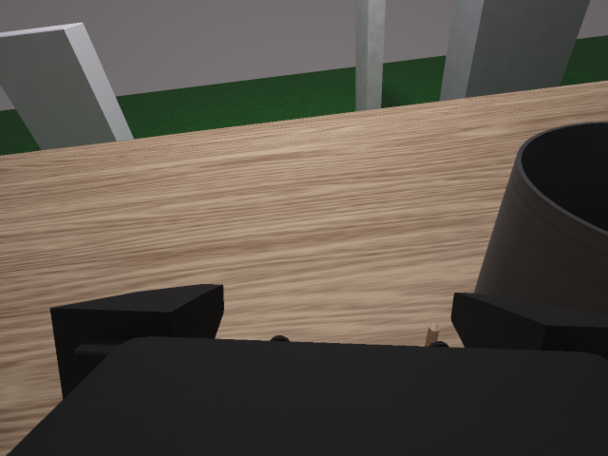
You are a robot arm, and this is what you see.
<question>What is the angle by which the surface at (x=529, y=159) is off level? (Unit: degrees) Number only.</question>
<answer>90</answer>
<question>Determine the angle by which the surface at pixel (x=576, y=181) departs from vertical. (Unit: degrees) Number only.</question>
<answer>0</answer>
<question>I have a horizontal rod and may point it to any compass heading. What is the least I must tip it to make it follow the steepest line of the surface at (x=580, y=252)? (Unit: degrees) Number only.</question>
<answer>90</answer>
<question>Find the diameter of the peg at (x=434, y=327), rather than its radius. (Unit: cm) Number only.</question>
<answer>0.6</answer>
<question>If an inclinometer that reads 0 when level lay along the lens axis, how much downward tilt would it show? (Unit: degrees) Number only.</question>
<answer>38</answer>
